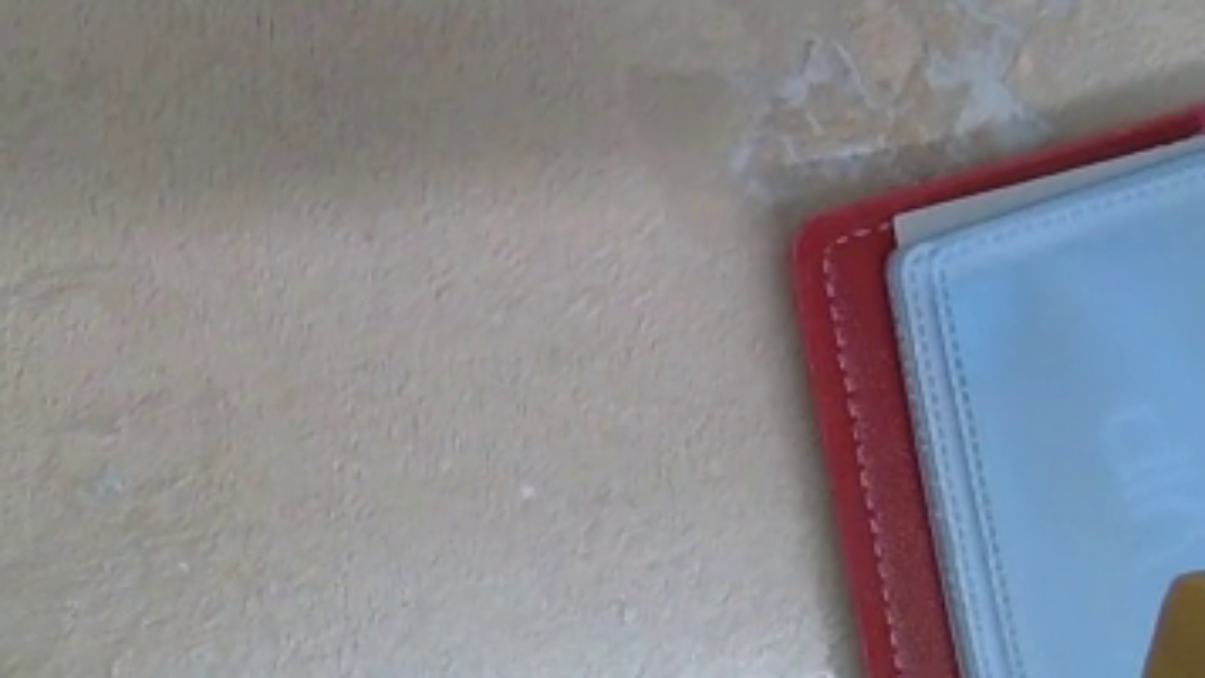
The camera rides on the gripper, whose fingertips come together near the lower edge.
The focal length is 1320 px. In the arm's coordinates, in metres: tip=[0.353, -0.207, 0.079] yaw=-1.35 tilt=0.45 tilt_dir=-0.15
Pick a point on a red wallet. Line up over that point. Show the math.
Red wallet: pixel (838, 261)
Going straight down, the gripper lands at: (386, 439)
Error right in the picture ≈ 0.053 m
Error up in the picture ≈ 0.021 m
Picture right, in the arm's axes = (cos(yaw), sin(yaw)) = (cos(-1.35), sin(-1.35)) = (0.219, -0.976)
Picture up, in the arm's axes = (-sin(yaw), cos(yaw)) = (0.976, 0.219)
Move = error right · picture right + error up · picture up = 0.053 · (0.219, -0.976) + 0.021 · (0.976, 0.219) = (0.032, -0.047) m
Target = tip + move = (0.353, -0.207) + (0.032, -0.047) = (0.385, -0.254) m
Length of the move = √(0.032² + (-0.047)²) = 0.057 m
Already lined up (within 0.02 m)? 0.057 ≥ 0.02, so no
